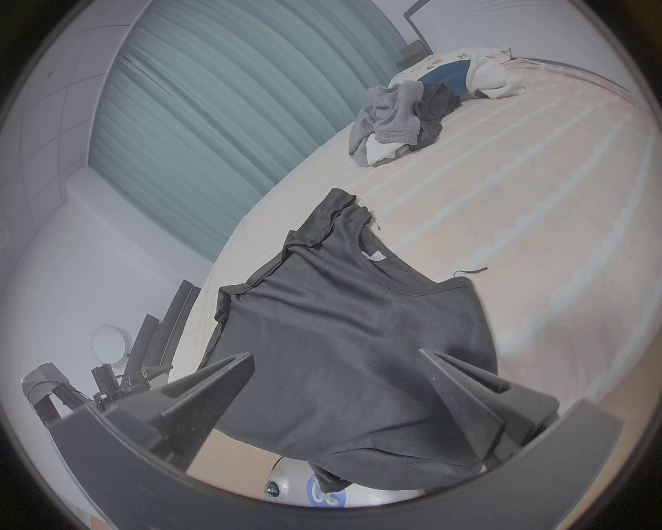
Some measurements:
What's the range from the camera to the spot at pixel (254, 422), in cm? 19.0 cm
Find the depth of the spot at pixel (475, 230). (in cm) 15.3 cm
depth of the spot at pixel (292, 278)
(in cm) 32.6 cm
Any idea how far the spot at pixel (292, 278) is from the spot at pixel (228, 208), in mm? 1952 mm
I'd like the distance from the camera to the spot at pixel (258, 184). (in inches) 64.1 in
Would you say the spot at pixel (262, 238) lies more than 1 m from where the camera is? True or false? False
